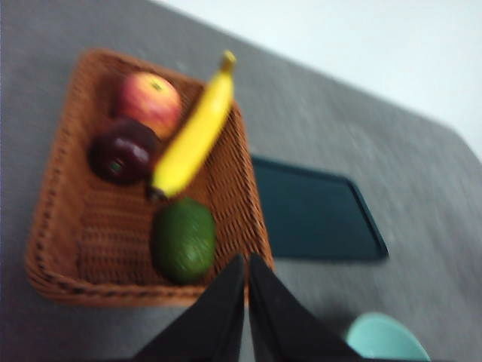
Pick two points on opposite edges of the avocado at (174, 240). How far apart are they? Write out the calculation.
True size ≈ 6.0 cm
Opposite edges: (150, 240), (215, 240)
Size in the image = 215 - 150 = 65 px
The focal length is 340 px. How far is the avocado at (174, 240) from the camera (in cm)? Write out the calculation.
Depth = focal length × true size / size in the image = 340 × 6.0 / 65 = 31.4 cm
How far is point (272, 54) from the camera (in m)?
0.77
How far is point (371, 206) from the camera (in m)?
0.59
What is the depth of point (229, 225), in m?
0.37
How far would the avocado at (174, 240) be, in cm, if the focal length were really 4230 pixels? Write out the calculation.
Depth = focal length × true size / size in the image = 4230 × 6.0 / 65 = 390.5 cm
